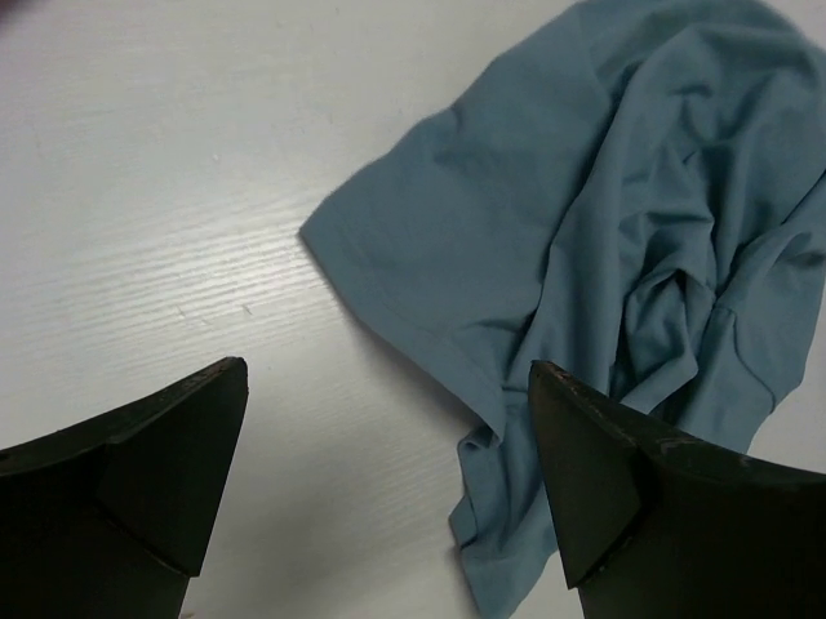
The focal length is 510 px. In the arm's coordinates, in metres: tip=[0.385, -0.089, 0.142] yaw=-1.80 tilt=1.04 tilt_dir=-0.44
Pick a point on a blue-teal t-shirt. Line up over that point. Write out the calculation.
Blue-teal t-shirt: at (609, 216)
Where the gripper would land: (312, 373)
Error right in the picture ≈ 0.143 m
Error up in the picture ≈ 0.083 m
Picture right, in the arm's axes = (cos(yaw), sin(yaw)) = (cos(-1.80), sin(-1.80)) = (-0.227, -0.974)
Picture up, in the arm's axes = (-sin(yaw), cos(yaw)) = (0.974, -0.227)
Move = error right × picture right + error up × picture up = 0.143 × (-0.227, -0.974) + 0.083 × (0.974, -0.227) = (0.048, -0.158) m
Goal = tip + move = (0.385, -0.089) + (0.048, -0.158) = (0.433, -0.247) m
Length of the move = √(0.048² + (-0.158)²) = 0.165 m
Lined up before moving (within 0.02 m)? 0.165 ≥ 0.02, so no
